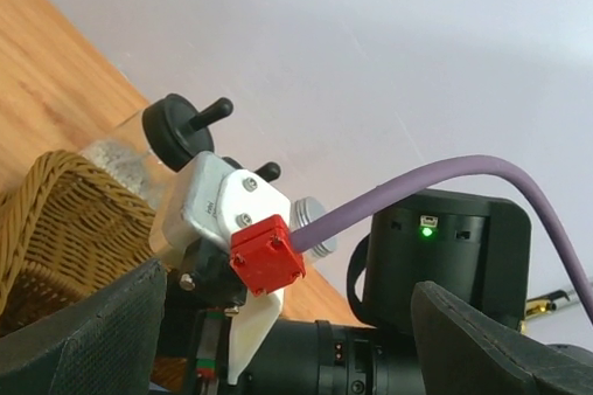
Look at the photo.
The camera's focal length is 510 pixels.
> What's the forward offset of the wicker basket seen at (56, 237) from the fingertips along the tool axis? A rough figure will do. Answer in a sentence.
In the gripper's forward direction, the gap from the tips to the wicker basket seen at (56, 237) measures 15 centimeters.
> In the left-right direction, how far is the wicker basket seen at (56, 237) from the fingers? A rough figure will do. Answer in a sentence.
Seen from the wrist camera, the wicker basket seen at (56, 237) is offset from the fingertips by 18 centimeters to the left.
